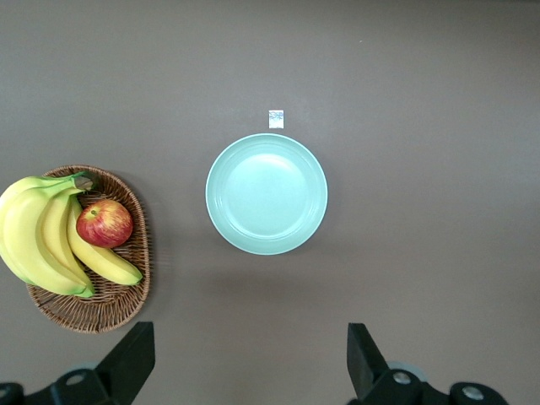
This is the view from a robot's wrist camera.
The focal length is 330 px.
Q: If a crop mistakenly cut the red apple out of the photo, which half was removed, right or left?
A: left
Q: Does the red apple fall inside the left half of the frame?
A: yes
